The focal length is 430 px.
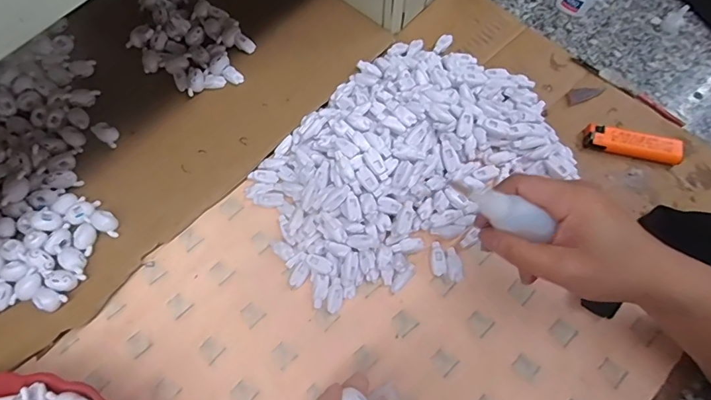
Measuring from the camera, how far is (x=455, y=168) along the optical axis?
38.3 centimetres

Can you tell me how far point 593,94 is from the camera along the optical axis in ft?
1.45

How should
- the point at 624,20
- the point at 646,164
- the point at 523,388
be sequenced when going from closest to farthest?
1. the point at 523,388
2. the point at 646,164
3. the point at 624,20

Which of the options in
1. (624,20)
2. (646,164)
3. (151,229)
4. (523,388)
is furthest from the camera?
(624,20)

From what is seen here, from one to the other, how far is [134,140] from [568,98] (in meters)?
0.43

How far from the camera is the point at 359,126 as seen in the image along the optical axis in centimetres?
38.1

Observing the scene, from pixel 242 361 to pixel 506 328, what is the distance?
0.709 ft

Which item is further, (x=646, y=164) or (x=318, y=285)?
(x=646, y=164)

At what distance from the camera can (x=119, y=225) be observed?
365 millimetres

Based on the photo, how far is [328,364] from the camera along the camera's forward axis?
339 mm

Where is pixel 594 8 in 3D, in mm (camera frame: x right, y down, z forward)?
(256, -207, 492)

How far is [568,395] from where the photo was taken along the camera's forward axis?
0.33m

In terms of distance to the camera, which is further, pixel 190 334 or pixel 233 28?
pixel 233 28

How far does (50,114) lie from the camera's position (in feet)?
1.32

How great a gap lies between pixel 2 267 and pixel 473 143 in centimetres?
41.7

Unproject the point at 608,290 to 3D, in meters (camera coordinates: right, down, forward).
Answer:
(0.151, 0.055, 0.268)

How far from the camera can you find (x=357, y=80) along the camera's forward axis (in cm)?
42.4

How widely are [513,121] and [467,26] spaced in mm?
139

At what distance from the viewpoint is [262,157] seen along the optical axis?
1.320 feet

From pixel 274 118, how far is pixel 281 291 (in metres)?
0.17

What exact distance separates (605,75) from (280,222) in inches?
14.02

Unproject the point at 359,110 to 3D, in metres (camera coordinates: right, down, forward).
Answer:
(0.003, -0.080, 0.388)

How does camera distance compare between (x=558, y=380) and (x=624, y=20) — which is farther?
(x=624, y=20)
